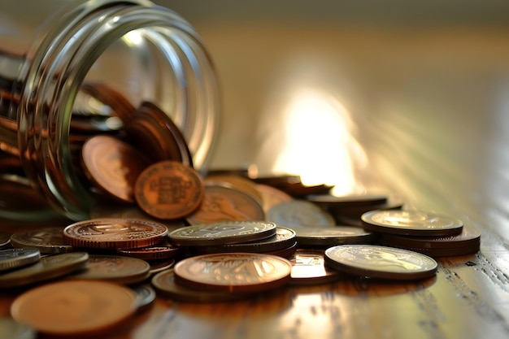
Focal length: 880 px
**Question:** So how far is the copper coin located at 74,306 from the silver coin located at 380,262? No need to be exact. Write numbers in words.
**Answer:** six centimetres

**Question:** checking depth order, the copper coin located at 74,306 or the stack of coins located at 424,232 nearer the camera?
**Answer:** the copper coin

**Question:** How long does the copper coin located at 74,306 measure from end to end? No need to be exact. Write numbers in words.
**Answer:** two centimetres

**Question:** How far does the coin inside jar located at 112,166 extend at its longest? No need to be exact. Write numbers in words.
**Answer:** two centimetres

